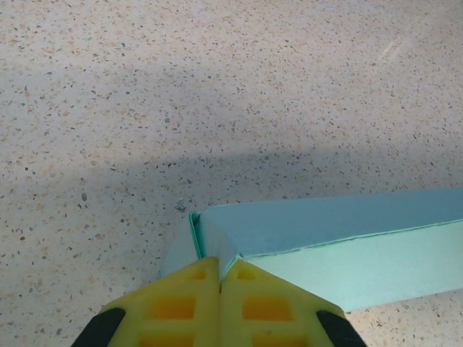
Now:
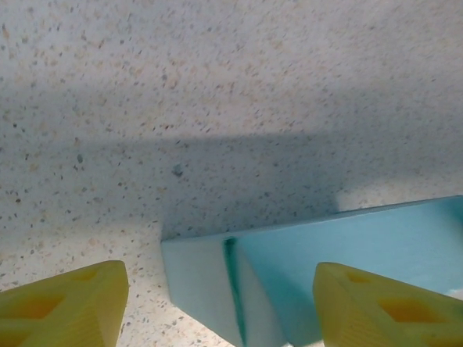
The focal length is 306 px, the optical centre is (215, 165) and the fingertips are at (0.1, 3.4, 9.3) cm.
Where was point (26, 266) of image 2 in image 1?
[24, 305]
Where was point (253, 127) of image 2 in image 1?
[257, 161]
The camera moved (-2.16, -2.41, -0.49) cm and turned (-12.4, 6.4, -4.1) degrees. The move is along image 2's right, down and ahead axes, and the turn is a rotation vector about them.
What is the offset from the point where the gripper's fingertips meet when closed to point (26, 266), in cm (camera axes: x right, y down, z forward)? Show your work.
Match in image 1: (24, 305)
Lens distortion: small
Without the rotation = (24, 305) rotated by (12.4, -6.4, 4.1) degrees = (-19, 224)
Shift in x = -19 − 26 = -45 px
Pixels from centre = -19 − 215 = -234 px
Depth = (focal length × move right − pixels from centre × move ahead) ÷ shift = (306 × (-2.16) − (-234) × (-0.49)) ÷ (-45) = (-660.96 − 114.66) ÷ (-45) = -775.62 ÷ (-45) = 17.2 cm
Right of the camera ≈ -10.8 cm
Down from the camera ≈ 5.8 cm
Offset = (right, down, depth) − fingertips = (-10.8, 5.8, 17.2) − (0.1, 3.4, 9.3) = (-10.9, 2.4, 7.9) cm
If I closed now, would that point be between the fingertips? no
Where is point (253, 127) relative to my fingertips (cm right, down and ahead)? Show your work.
Match in image 1: (257, 161)
Lens distortion: small
Without the rotation = (257, 161) rotated by (12.4, -6.4, 4.1) degrees = (226, 96)
Shift in y = 96 − 127 = -31 px
Pixels from centre = 96 − 165 = -69 px
Depth = (focal length × move down − pixels from centre × move ahead) ÷ shift = (306 × (-2.41) − (-69) × (-0.49)) ÷ (-31) = (-737.46 − 33.81) ÷ (-31) = -771.27 ÷ (-31) = 24.9 cm
Right of the camera = (x − centre x) × depth ÷ focal length = (253 − 215) × 24.9 ÷ 306 = 3.1 cm
Down from the camera = (y − centre y) × depth ÷ focal length = (127 − 165) × 24.9 ÷ 306 = -3.1 cm
Offset = (right, down, depth) − fingertips = (3.1, -3.1, 24.9) − (0.1, 3.4, 9.3) = (3.0, -6.5, 15.6) cm
If I closed now, would that point be between the fingertips? no
